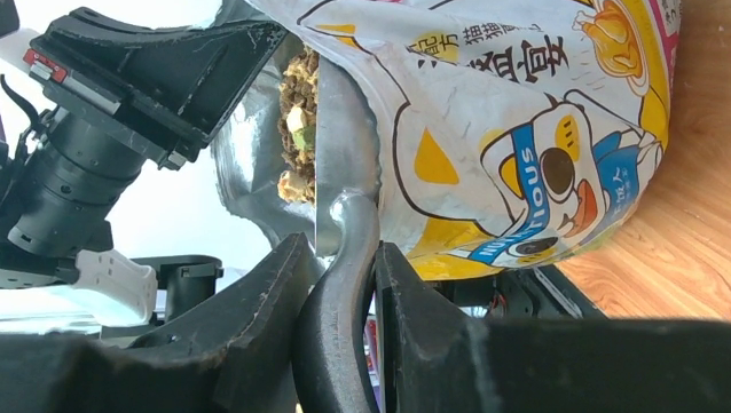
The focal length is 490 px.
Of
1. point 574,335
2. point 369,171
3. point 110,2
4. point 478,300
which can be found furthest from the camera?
point 110,2

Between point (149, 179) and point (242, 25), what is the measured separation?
0.598 meters

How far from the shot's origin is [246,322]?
0.275ft

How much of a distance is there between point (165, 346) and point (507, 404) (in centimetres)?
5.4

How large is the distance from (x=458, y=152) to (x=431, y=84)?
30mm

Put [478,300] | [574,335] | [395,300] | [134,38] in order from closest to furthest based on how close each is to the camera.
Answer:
1. [574,335]
2. [395,300]
3. [134,38]
4. [478,300]

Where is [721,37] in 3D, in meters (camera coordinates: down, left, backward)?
(-0.107, -0.226, -0.306)

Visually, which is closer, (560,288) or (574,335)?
(574,335)

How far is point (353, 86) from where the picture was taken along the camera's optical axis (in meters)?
0.168

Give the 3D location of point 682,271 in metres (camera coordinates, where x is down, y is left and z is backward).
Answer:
(0.045, -0.220, -0.342)

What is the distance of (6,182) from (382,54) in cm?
24.5

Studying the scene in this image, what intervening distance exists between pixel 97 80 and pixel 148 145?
4.2 cm

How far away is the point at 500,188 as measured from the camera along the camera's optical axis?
0.214 m

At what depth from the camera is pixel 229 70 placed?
0.909ft

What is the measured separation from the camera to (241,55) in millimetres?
275

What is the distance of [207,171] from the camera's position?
805mm

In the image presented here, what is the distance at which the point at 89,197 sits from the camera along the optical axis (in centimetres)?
30.0

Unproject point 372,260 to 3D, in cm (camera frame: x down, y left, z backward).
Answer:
(1.4, -0.2, -13.4)

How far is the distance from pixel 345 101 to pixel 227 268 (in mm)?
758

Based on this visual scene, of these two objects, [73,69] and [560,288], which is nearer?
[73,69]

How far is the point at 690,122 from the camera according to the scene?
331 mm

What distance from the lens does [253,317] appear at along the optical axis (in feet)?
0.284

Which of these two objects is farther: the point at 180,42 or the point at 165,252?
the point at 165,252
